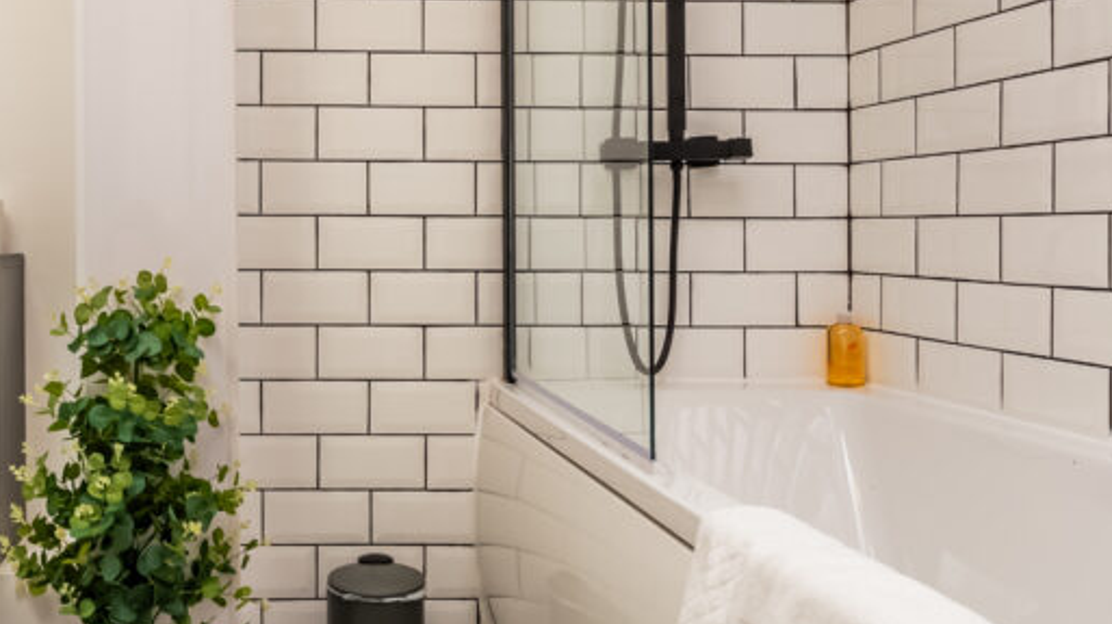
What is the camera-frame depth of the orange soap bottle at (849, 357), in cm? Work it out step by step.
Opposite edges: (847, 316), (847, 388)
Actual size across the line of sight: about 14.3 cm
Apparent size = 388 - 316 = 72 px
Focal length: about 1150 px
Depth = focal length * actual size / apparent size = 1150 * 14.3 / 72 = 228.4 cm
